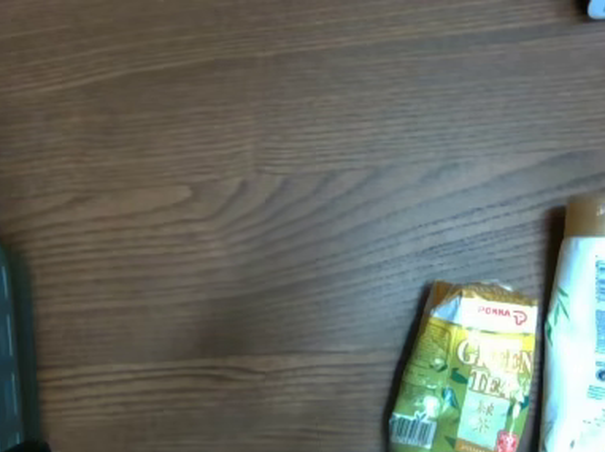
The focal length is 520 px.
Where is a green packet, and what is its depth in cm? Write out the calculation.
Pixel: (459, 417)
Edges: (404, 371), (525, 408)
Span in pixels = √((525 - 404)² + (408 - 371)²) = 127 px
True span ≈ 7.4 cm
Depth = focal length × true span / span in pixels = 520 × 7.4 / 127 = 30.3 cm
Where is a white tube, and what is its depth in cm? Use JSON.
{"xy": [599, 324], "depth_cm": 30.5}
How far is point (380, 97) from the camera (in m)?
0.362
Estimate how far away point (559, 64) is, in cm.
35.6
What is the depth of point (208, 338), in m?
0.360
